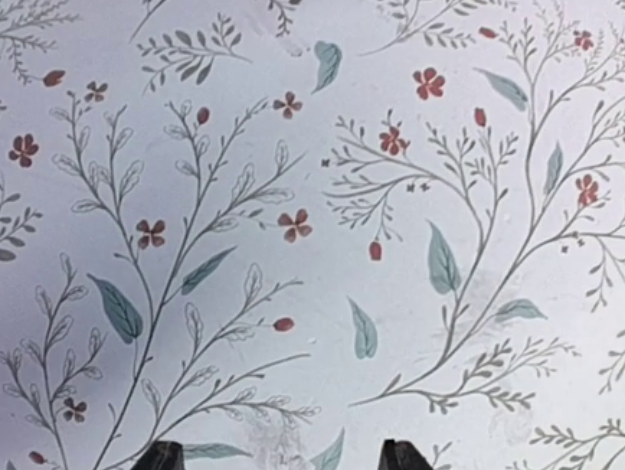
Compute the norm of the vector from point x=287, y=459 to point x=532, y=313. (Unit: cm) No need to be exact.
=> 13 centimeters
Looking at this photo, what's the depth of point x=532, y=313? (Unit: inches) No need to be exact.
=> 8 inches
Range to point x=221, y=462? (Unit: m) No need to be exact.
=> 0.19 meters
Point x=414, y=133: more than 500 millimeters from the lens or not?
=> no
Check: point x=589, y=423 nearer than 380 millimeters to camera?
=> yes
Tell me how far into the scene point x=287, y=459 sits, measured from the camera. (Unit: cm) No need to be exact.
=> 19 centimeters
